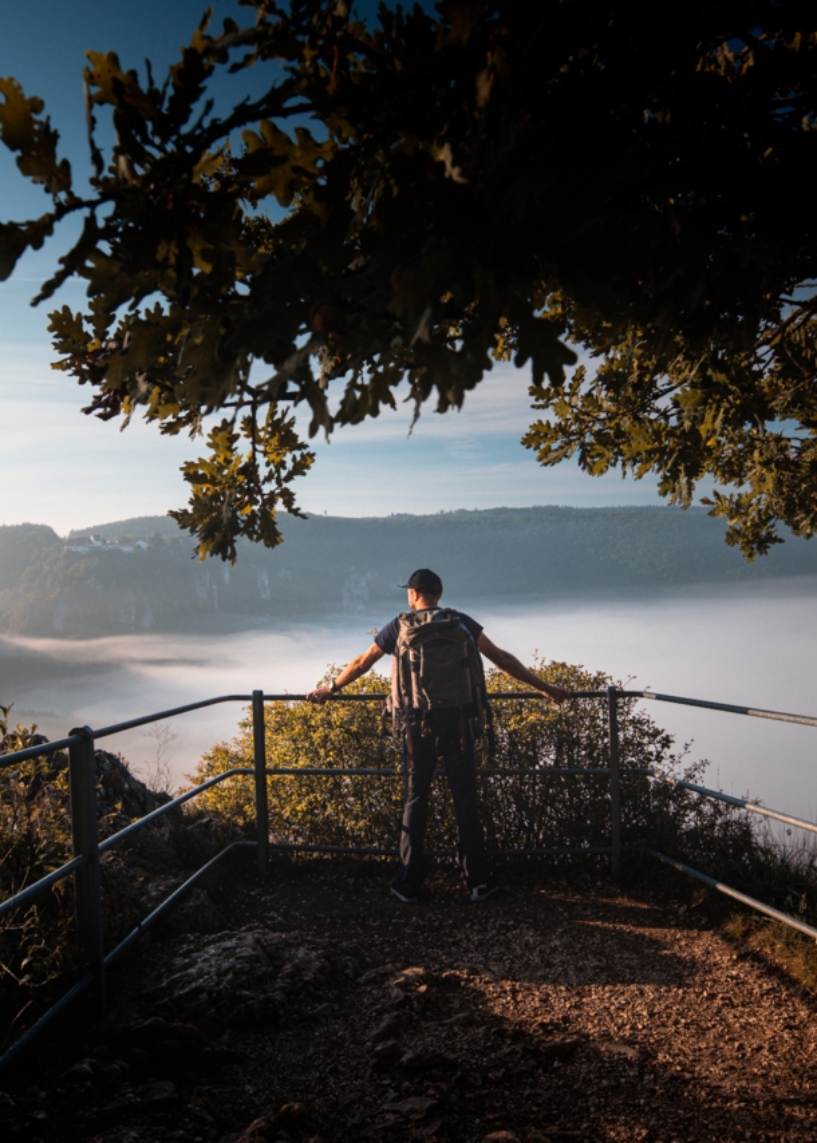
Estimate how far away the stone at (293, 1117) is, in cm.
259.2
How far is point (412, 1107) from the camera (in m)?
2.635
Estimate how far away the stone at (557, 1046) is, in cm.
304.9
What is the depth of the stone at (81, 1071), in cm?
283.2
